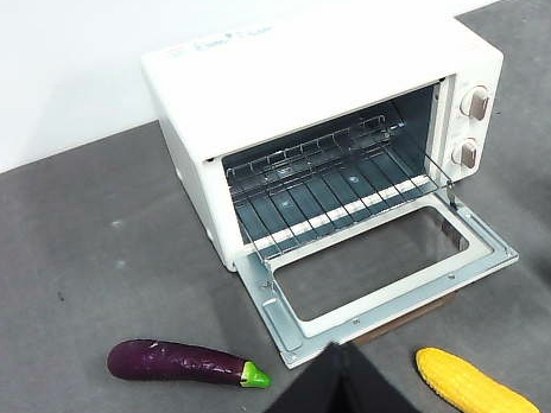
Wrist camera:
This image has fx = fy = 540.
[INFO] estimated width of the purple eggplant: 0.036 m
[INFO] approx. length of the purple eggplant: 0.157 m
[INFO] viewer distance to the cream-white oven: 0.576 m
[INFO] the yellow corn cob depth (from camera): 0.516 m
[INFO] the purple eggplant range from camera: 0.553 m
